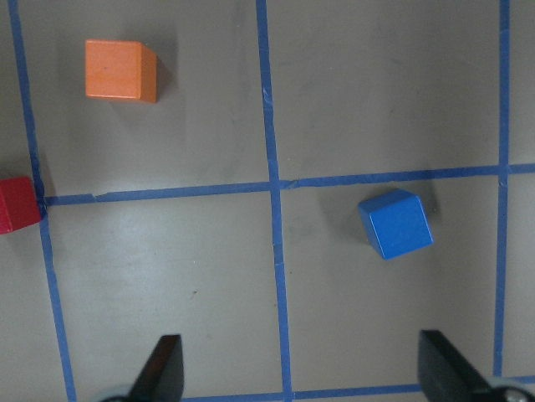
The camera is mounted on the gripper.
Please say which way the red block located at <19, 209> must be moved horizontally for it to be centred in this photo.
Answer: Right.
For a robot that picked up the blue block located at <393, 217>, which way would it carry it to reach the red block located at <19, 209>, left or right in the frame?
Answer: Left.
What's the vertical direction in the image for the gripper to approach the red block located at <19, 209>?
Answer: Up.
